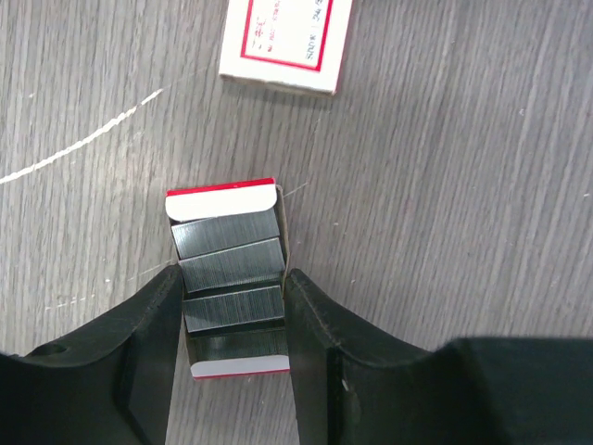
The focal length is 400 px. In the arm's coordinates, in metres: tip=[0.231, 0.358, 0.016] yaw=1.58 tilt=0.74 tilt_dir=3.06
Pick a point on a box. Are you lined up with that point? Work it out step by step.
Box: pixel (283, 34)
Where the gripper would land if it went straight down: (231, 275)
Error right in the image ~ 0.017 m
Error up in the image ~ 0.082 m
Image right, in the arm's axes = (cos(yaw), sin(yaw)) = (cos(1.58), sin(1.58)) = (-0.009, 1.000)
Image up, in the arm's axes = (-sin(yaw), cos(yaw)) = (-1.000, -0.009)
Move = error right * image right + error up * image up = 0.017 * (-0.009, 1.000) + 0.082 * (-1.000, -0.009) = (-0.082, 0.016) m
Target = tip + move = (0.231, 0.358) + (-0.082, 0.016) = (0.149, 0.374) m
Length of the move = sqrt((-0.082)**2 + 0.016**2) = 0.084 m
Lined up (within 0.02 m)? 0.084 >= 0.02, so no
